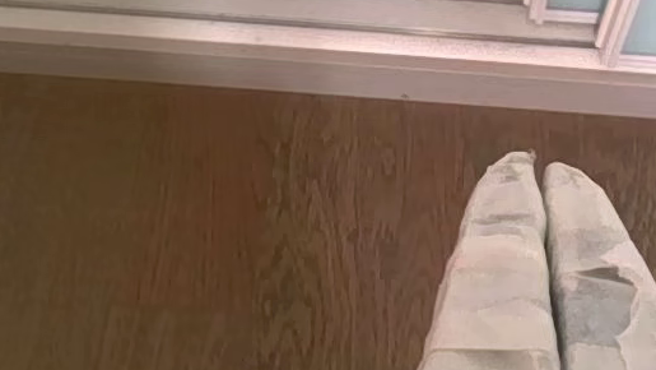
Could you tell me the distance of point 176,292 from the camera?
775 mm

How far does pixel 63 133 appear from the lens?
2.791 feet

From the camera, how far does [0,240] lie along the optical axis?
813mm

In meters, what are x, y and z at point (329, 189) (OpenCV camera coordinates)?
(0.005, 0.005, 0.799)

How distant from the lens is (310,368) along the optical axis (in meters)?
0.73

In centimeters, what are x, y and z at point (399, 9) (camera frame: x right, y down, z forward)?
(7.0, -16.4, 78.1)

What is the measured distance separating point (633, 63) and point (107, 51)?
1.616 ft

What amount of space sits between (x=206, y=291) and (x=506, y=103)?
1.107 ft

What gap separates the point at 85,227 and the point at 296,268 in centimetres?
20.0

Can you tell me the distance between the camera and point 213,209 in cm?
80.4

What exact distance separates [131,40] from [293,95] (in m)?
0.16

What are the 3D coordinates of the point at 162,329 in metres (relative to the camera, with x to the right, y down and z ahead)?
(-0.143, 0.130, 0.764)

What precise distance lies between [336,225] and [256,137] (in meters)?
0.12

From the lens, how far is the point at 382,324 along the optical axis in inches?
29.26

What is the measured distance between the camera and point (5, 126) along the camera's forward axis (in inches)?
33.82

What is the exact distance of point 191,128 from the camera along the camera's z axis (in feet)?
2.76

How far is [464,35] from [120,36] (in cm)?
31.6

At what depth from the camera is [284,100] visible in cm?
84.1
